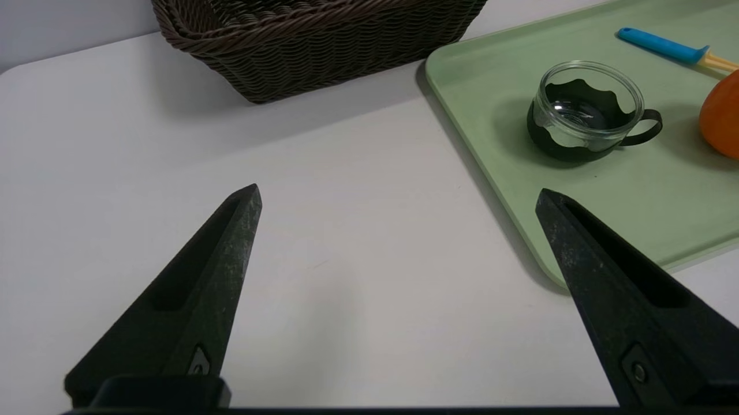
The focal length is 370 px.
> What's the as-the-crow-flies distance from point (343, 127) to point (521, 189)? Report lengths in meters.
0.163
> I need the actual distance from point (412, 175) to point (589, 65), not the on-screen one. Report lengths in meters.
0.165
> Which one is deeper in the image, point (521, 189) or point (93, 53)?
point (93, 53)
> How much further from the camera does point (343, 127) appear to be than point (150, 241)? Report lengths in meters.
0.048
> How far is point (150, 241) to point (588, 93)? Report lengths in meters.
0.380
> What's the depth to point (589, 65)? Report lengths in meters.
0.295
